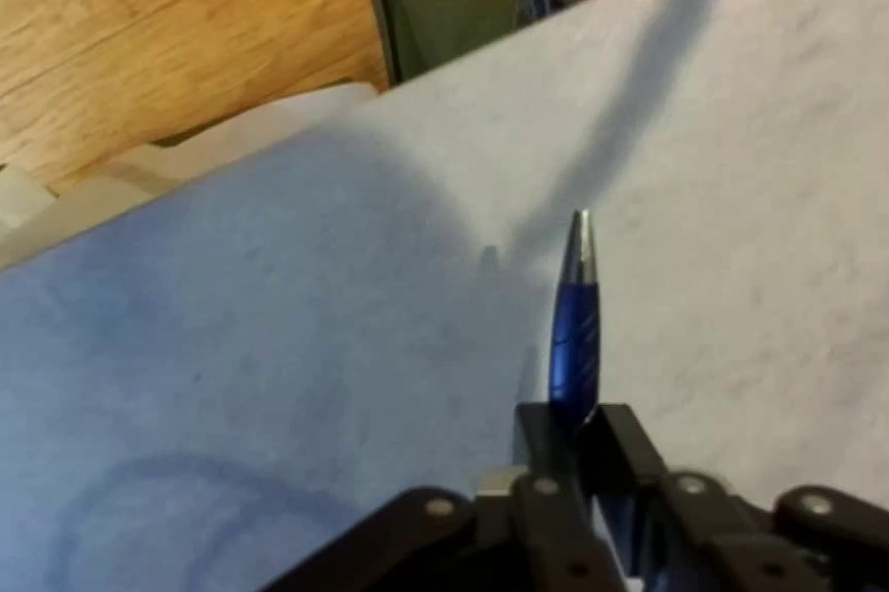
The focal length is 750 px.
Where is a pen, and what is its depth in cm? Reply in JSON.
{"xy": [576, 344], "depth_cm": 17.1}
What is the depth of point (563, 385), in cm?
17.2
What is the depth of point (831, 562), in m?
0.11
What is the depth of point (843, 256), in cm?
22.1
